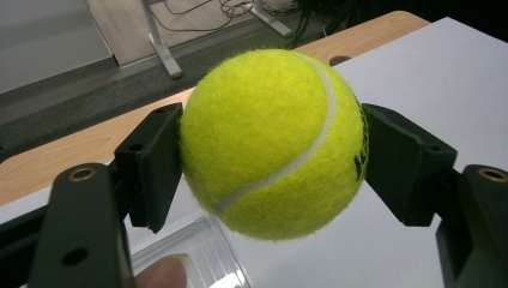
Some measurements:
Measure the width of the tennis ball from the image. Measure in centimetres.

6.7

